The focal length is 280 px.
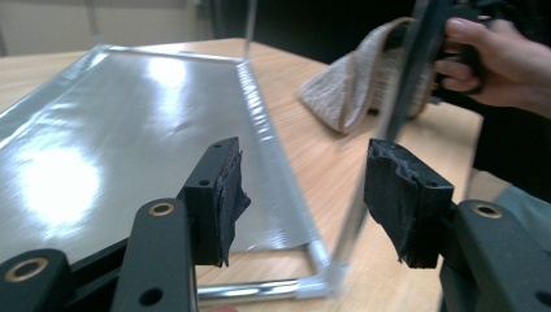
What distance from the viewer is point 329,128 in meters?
0.367

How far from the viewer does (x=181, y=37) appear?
1852 millimetres

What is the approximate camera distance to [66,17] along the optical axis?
4.405ft

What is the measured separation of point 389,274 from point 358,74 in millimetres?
243

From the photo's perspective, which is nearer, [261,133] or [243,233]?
[243,233]

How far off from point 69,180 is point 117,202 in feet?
0.159

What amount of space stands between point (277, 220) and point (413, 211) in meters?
0.150

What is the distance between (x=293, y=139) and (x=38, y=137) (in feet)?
0.820

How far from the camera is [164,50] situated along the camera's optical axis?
1.865 feet

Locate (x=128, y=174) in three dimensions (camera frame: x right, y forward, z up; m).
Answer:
(-0.123, 0.235, -0.015)

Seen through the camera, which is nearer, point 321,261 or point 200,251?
point 200,251

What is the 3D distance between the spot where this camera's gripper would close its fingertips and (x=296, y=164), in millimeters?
171

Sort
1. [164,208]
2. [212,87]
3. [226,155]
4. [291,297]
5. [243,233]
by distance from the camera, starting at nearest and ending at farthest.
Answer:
[164,208] → [226,155] → [291,297] → [243,233] → [212,87]

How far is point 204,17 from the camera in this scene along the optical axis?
6.325ft

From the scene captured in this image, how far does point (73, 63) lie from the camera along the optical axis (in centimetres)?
43.5

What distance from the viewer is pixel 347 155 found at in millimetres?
315

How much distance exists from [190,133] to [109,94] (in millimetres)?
142

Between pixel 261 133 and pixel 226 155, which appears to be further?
pixel 261 133

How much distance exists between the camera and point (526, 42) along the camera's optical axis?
0.301m

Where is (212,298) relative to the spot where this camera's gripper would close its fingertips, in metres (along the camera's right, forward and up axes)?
(-0.044, 0.041, -0.071)

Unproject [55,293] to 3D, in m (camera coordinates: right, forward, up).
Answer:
(-0.039, 0.049, -0.024)

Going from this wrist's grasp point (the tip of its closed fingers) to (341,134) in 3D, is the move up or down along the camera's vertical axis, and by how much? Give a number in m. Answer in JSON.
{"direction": "up", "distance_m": 0.035}

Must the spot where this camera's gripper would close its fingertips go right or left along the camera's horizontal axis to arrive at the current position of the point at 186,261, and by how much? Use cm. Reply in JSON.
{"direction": "left", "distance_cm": 2.6}

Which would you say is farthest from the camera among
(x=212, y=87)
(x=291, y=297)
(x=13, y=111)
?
(x=212, y=87)

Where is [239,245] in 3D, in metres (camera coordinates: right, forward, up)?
(-0.024, 0.192, -0.060)

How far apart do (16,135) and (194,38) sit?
1.880 meters

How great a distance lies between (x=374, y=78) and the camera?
33.9cm
